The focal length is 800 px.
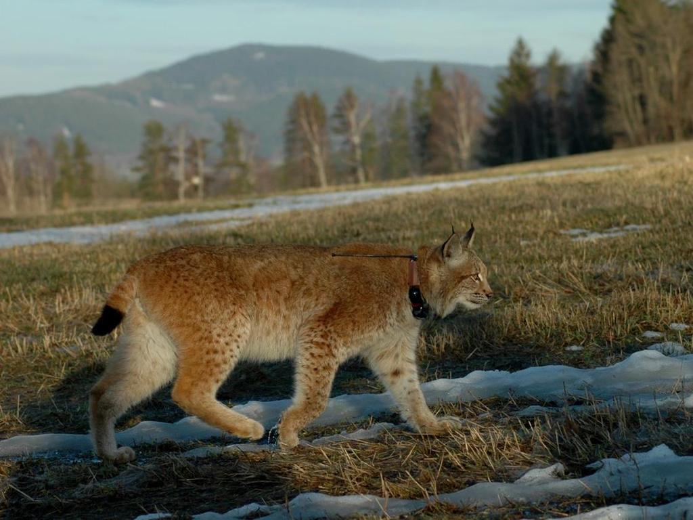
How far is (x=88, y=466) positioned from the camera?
5020 mm

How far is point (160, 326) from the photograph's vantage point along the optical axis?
552 cm

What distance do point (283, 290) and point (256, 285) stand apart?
21cm

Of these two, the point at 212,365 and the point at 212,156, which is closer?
the point at 212,365

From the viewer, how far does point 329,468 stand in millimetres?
4398

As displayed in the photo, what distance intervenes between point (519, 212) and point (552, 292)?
6842mm

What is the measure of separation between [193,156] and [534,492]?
6697cm

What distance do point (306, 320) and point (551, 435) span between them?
1935mm

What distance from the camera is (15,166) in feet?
258

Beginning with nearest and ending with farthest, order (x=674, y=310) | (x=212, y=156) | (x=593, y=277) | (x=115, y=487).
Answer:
(x=115, y=487)
(x=674, y=310)
(x=593, y=277)
(x=212, y=156)

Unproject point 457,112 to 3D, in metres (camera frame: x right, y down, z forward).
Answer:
(10.56, -14.11, 76.25)

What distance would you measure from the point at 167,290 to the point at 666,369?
3.55m

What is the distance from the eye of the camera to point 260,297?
5715mm

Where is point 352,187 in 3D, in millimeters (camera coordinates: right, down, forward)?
(272, -3441, 37781)

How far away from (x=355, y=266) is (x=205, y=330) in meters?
1.25

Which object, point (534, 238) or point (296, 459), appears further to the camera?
point (534, 238)

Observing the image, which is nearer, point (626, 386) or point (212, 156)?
point (626, 386)

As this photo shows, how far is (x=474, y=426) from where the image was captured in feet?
16.5

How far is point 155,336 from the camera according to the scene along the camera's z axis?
5.60 meters

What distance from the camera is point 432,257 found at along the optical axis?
20.4 ft

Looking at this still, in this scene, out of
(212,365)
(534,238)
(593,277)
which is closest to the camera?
(212,365)

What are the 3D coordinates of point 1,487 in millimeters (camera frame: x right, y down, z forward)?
(-2022, 1329, 4676)

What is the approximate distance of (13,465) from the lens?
201 inches
